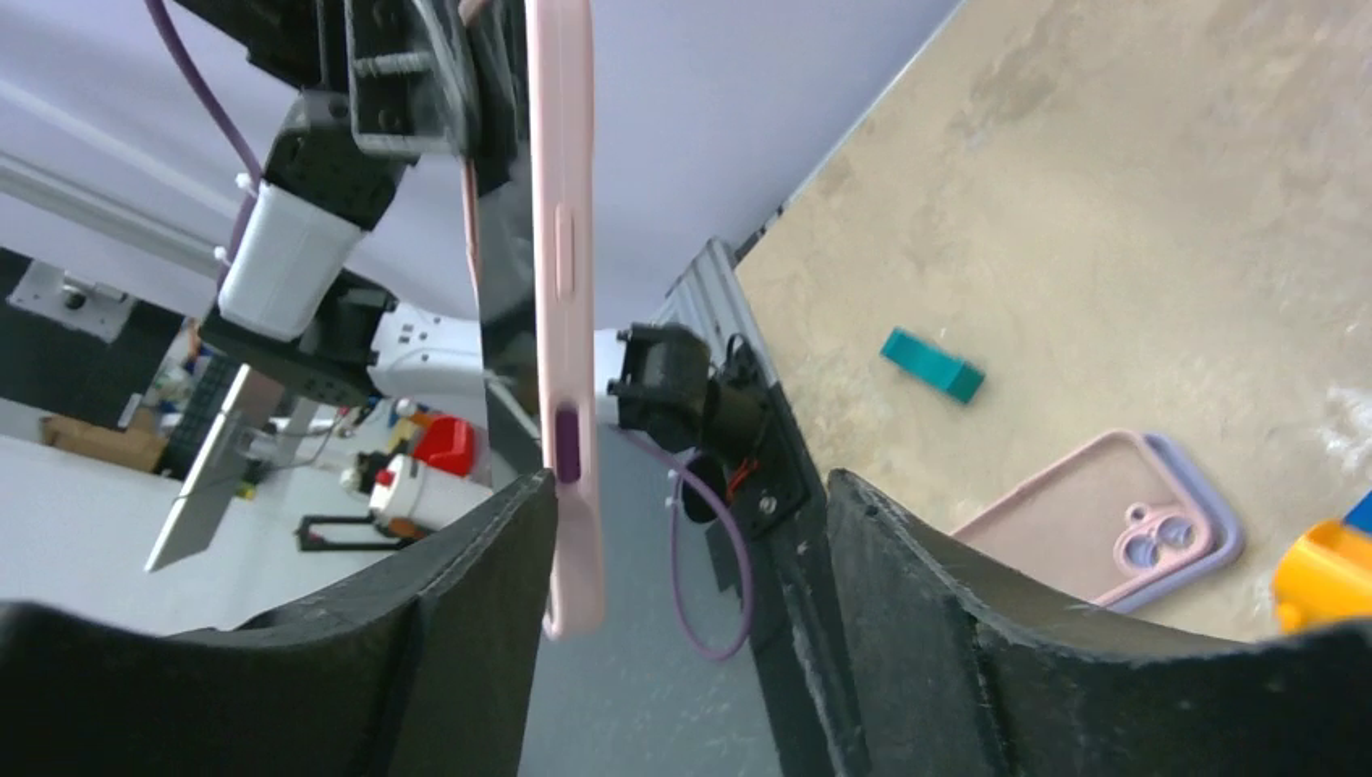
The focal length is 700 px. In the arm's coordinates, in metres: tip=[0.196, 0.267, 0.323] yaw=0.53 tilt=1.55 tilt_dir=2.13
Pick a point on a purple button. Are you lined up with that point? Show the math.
Purple button: pixel (563, 421)
Spot straight below the gripper: (1233, 768)
Error right in the image ≈ -0.007 m
Error up in the image ≈ 0.016 m
Image right, in the arm's axes = (cos(yaw), sin(yaw)) = (cos(0.53), sin(0.53)) = (0.863, 0.506)
Image up, in the arm's axes = (-sin(yaw), cos(yaw)) = (-0.506, 0.863)
Move = error right × image right + error up × image up = -0.007 × (0.863, 0.506) + 0.016 × (-0.506, 0.863) = (-0.014, 0.010) m
Target = tip + move = (0.196, 0.267) + (-0.014, 0.010) = (0.182, 0.277) m
Distance to move = √((-0.014)² + 0.010²) = 0.017 m
Lined up (within 0.02 m)? 0.017 < 0.02, so yes
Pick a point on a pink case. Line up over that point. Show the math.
Pink case: pixel (1102, 513)
Spot straight below the gripper: (1233, 768)
Error right in the image ≈ -0.001 m
Error up in the image ≈ 0.120 m
Image right, in the arm's axes = (cos(yaw), sin(yaw)) = (cos(0.53), sin(0.53)) = (0.863, 0.506)
Image up, in the arm's axes = (-sin(yaw), cos(yaw)) = (-0.506, 0.863)
Move = error right × image right + error up × image up = -0.001 × (0.863, 0.506) + 0.120 × (-0.506, 0.863) = (-0.062, 0.103) m
Target = tip + move = (0.196, 0.267) + (-0.062, 0.103) = (0.134, 0.370) m
Distance to move = √((-0.062)² + 0.103²) = 0.120 m
Lined up to begin with (within 0.02 m)? 0.120 ≥ 0.02, so no
